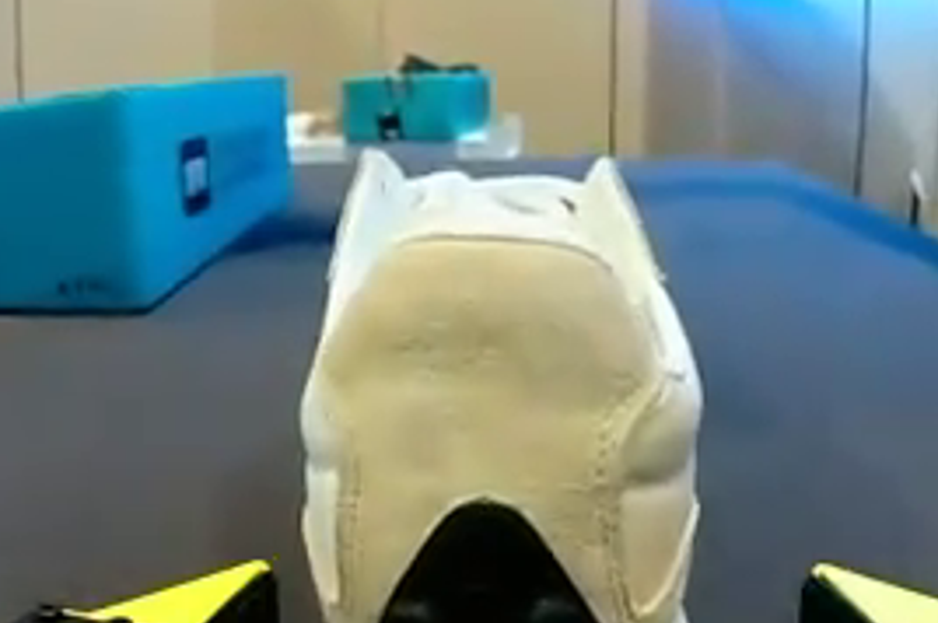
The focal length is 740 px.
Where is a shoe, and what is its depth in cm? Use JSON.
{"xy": [502, 365], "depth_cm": 10.6}
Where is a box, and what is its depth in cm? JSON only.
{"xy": [75, 201], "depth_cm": 39.7}
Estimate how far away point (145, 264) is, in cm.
42.3
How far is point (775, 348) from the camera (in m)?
0.387
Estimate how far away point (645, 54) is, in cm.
230.5
